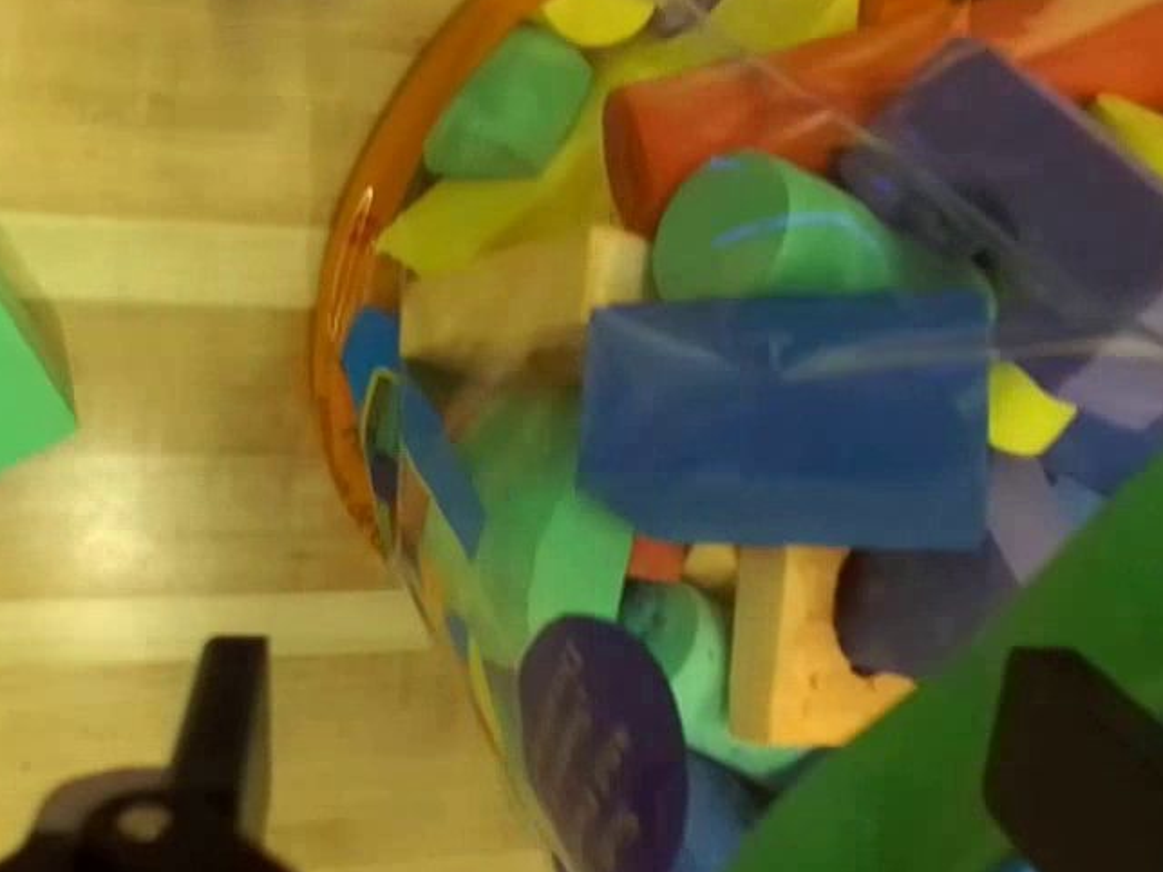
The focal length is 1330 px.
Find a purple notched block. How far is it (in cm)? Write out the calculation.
Position in the image: (1144, 293)
Edges: (1001, 311), (1127, 158)
Size in the image = sqrt((1127 - 1001)^2 + (311 - 158)^2) = 198 px
True size: about 3.7 cm
Distance = focal length * true size / size in the image = 1330 * 3.7 / 198 = 24.9 cm
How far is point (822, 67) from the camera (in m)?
0.299
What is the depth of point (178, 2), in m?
0.365
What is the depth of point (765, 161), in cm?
28.4
